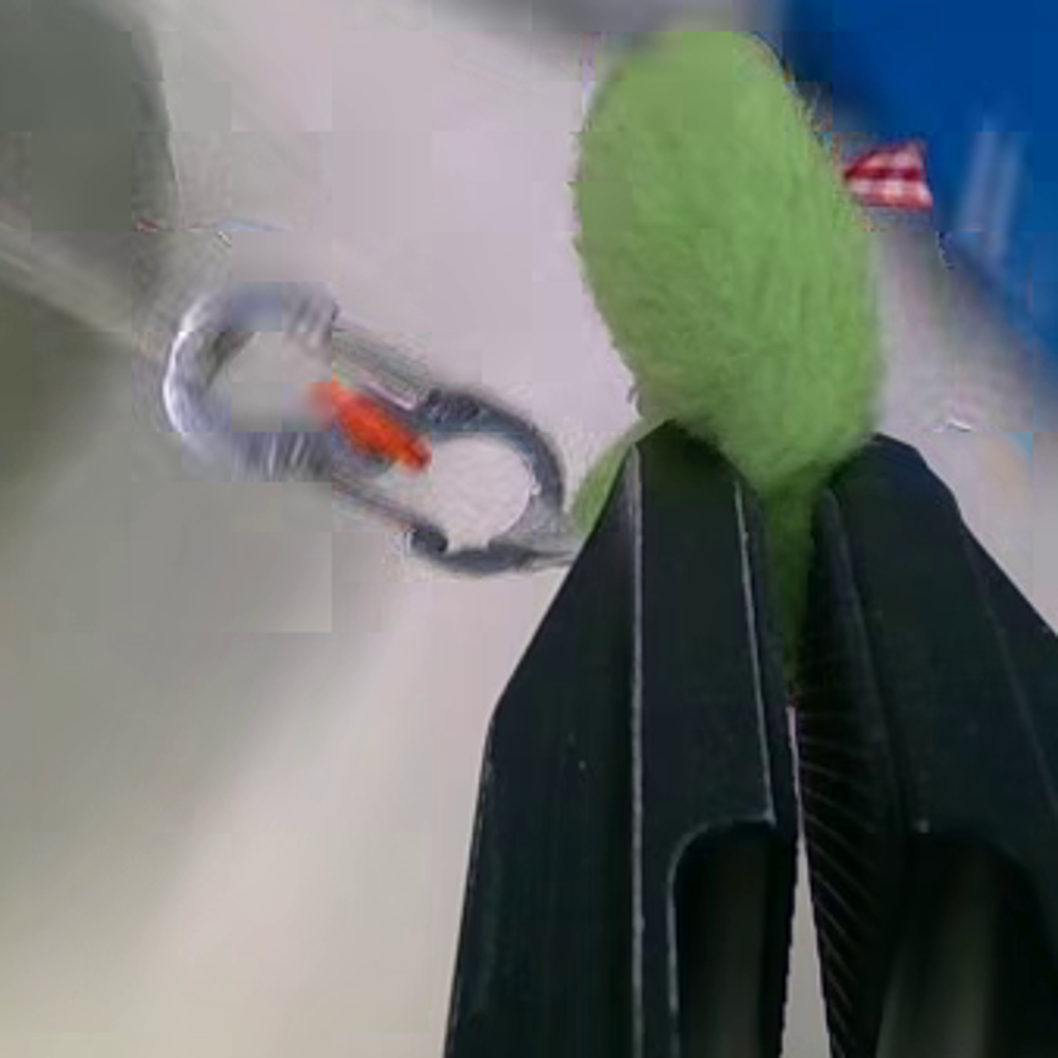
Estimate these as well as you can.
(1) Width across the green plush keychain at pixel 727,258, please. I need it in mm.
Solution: 19 mm
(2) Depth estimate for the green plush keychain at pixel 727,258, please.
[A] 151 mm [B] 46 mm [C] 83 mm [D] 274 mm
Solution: C
